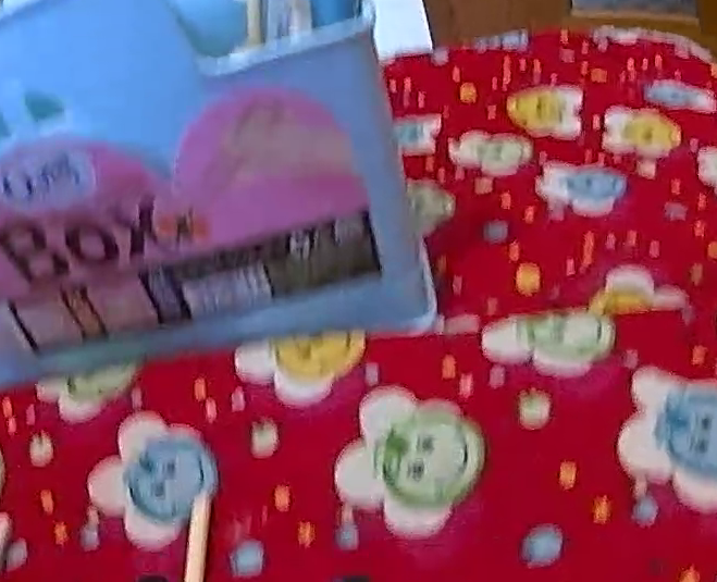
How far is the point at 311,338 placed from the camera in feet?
0.704

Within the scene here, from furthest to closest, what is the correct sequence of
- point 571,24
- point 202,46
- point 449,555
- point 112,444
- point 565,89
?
point 571,24, point 565,89, point 202,46, point 112,444, point 449,555

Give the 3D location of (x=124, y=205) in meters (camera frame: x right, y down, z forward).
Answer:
(-0.064, -0.026, 0.179)

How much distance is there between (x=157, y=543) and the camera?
0.165 m

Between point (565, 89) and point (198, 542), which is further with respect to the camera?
point (565, 89)

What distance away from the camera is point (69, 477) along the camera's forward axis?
0.599 ft

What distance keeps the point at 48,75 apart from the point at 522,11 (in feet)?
4.115

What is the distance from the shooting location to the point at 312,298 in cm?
20.9

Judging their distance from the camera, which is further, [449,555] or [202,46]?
[202,46]

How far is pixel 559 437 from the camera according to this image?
0.529 feet

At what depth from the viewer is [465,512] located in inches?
6.04

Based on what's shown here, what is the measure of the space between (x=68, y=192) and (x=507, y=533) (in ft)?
0.479

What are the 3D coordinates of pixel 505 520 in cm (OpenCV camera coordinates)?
(3.6, 5.3, 14.9)

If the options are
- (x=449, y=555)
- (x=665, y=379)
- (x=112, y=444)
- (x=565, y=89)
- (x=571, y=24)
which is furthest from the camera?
(x=571, y=24)

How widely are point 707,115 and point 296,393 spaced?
249 mm

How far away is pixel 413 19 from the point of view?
53.05 inches

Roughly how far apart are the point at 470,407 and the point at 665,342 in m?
0.063

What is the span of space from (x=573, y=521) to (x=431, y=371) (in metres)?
0.059

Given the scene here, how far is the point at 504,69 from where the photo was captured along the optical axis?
356 mm

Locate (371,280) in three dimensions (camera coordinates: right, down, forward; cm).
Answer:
(0.4, -0.3, 20.8)

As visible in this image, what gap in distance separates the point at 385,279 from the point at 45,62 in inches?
4.66

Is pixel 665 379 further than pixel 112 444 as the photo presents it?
No

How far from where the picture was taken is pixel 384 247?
203 mm
